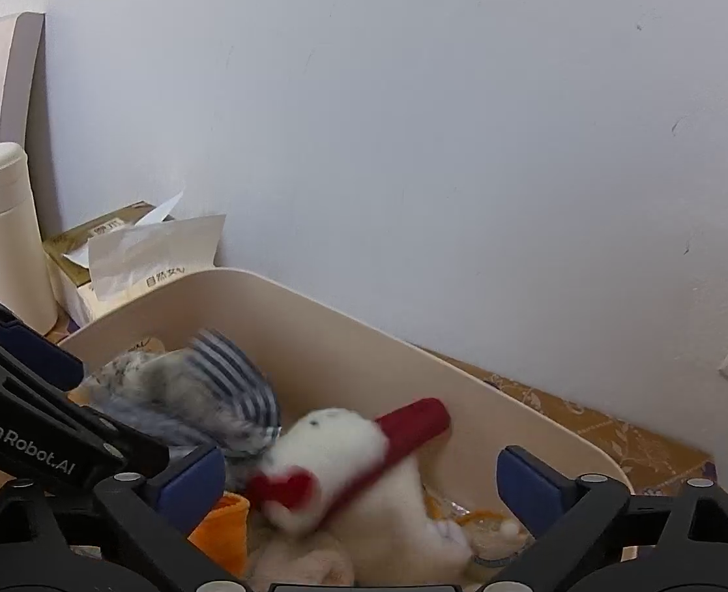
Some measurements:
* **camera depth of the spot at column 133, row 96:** 0.426 metres.
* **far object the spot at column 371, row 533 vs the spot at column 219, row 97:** The spot at column 219, row 97.
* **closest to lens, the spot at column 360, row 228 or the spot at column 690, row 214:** The spot at column 690, row 214.
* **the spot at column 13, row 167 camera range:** 0.300 metres.
